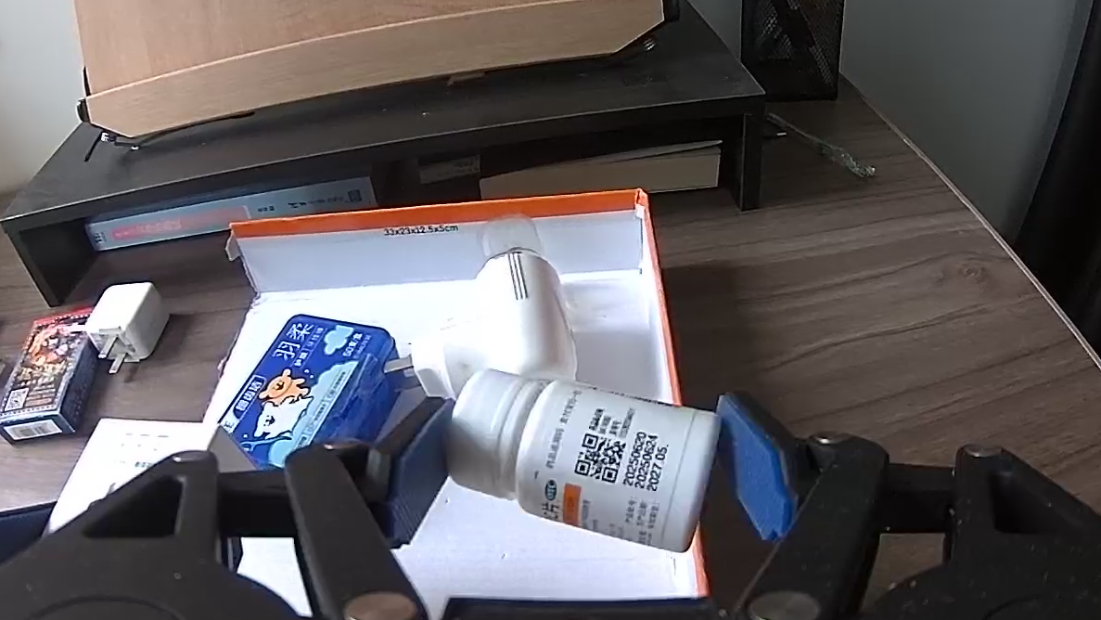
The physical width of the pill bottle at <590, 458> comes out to 1.0 in.
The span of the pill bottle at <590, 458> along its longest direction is 1.9 in.
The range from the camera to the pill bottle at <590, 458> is 4.8 in.
